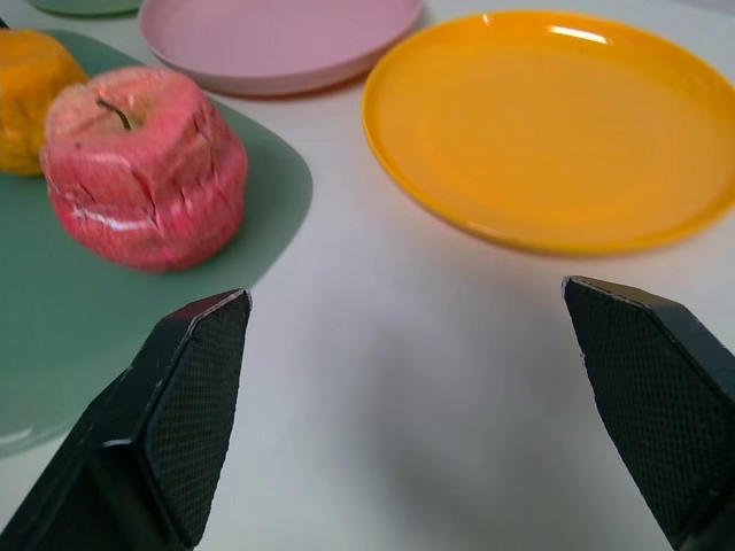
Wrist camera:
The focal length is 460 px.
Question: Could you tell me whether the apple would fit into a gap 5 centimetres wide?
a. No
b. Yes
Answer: a

